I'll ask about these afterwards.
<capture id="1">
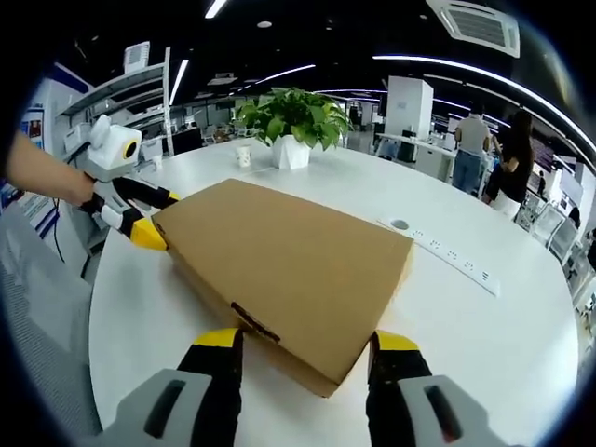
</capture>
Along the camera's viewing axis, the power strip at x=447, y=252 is 12in out.
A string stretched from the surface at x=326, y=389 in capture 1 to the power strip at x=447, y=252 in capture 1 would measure 13in.
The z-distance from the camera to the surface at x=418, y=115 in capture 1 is 143in.
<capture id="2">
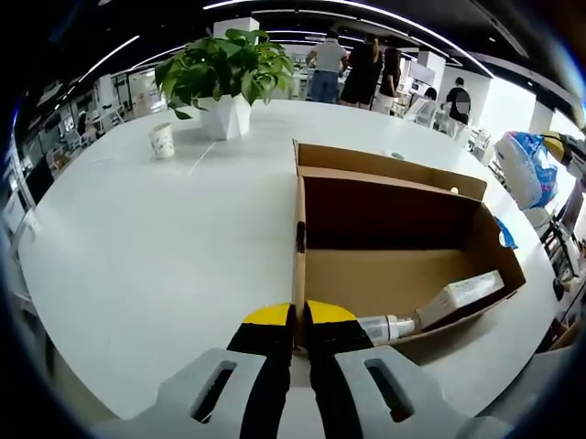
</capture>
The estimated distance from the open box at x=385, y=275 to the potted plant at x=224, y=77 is 19in.
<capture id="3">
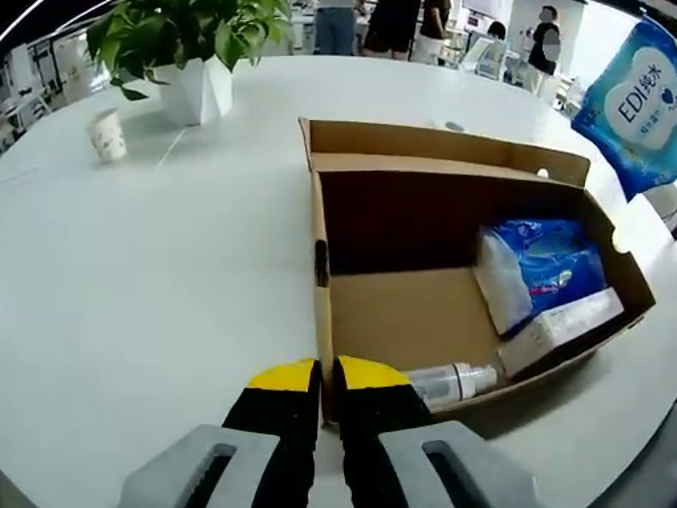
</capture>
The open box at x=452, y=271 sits 10in from the camera.
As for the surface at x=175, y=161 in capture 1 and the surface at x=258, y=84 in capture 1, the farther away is the surface at x=258, y=84 in capture 1.
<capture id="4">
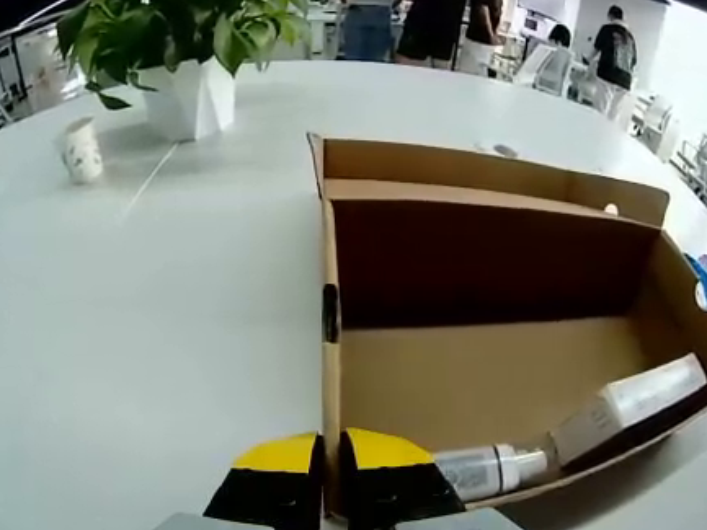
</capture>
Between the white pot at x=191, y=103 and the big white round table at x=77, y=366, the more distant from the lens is the white pot.
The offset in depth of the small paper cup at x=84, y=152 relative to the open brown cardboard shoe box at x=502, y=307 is 4in.
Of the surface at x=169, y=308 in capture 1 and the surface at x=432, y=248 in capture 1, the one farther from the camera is the surface at x=432, y=248 in capture 1.
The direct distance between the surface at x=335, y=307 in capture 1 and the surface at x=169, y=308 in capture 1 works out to 9in.
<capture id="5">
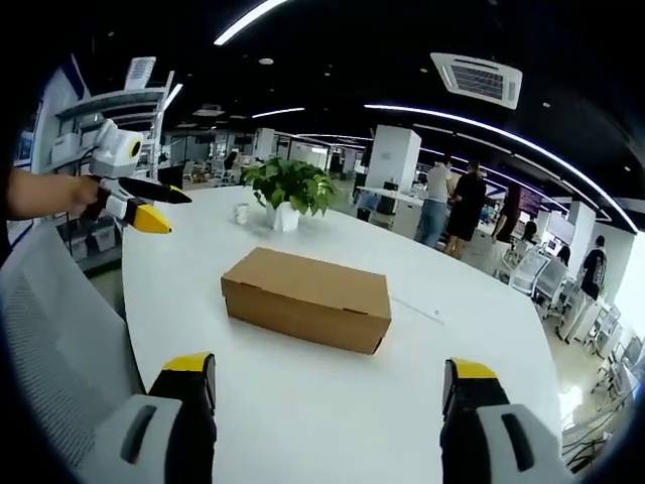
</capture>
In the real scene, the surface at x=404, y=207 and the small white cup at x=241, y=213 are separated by 111in, point to point.
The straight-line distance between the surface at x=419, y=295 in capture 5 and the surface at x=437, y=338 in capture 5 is 7in.
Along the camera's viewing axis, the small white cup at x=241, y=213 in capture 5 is 33in out.
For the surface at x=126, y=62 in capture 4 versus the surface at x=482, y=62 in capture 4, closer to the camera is the surface at x=126, y=62 in capture 4.
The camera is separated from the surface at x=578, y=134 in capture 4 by 25in.
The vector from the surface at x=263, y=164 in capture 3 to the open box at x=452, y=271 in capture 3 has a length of 11in.
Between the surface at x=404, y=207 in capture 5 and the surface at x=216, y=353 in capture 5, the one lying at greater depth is the surface at x=404, y=207 in capture 5.
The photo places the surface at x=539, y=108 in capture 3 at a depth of 27in.
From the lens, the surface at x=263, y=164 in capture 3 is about 14in away.
